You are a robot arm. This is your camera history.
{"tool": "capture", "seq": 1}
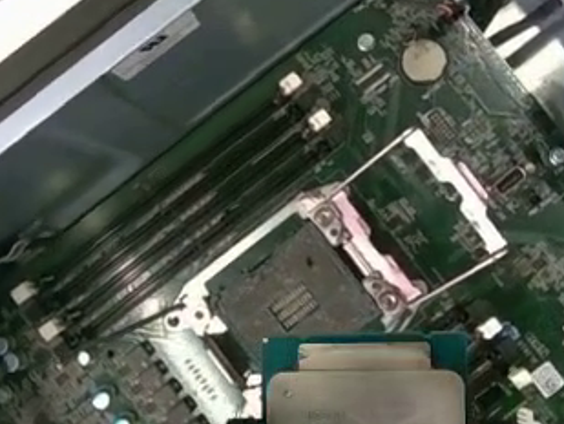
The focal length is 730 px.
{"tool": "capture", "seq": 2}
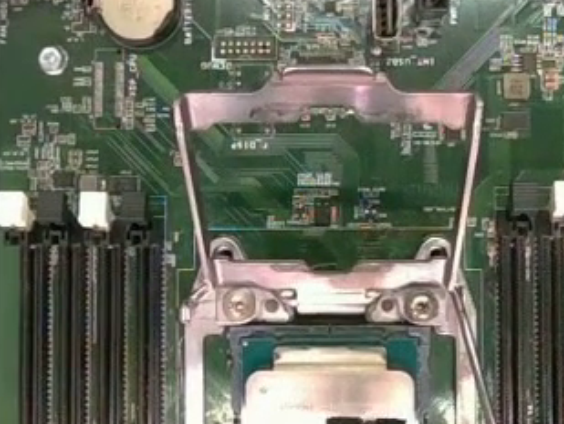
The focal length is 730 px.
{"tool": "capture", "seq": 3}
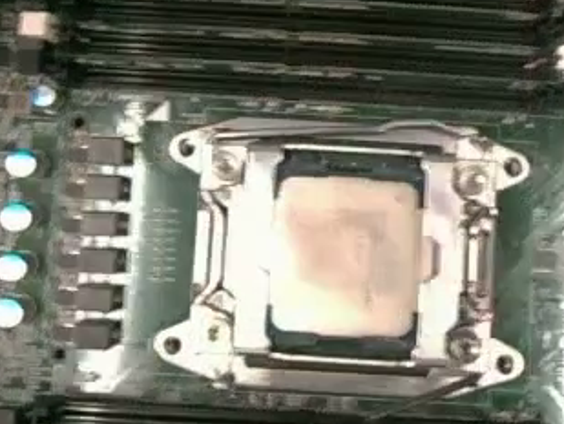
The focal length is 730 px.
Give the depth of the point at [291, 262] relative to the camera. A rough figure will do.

8 in

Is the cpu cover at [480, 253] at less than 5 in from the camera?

No

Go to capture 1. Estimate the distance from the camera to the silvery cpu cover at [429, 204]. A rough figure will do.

13 in

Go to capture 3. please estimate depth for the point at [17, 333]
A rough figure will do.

8 in

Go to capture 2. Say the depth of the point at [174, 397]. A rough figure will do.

8 in

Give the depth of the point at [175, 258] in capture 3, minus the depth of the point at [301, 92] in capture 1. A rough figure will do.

-4 in

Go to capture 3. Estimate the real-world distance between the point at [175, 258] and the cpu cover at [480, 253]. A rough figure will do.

3 in

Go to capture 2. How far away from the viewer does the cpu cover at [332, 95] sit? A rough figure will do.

7 in

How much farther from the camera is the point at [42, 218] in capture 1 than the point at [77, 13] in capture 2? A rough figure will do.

5 in

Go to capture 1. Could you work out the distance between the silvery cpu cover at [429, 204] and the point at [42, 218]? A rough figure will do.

7 in

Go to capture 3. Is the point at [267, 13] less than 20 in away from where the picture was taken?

Yes

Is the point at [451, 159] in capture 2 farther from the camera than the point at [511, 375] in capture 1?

No

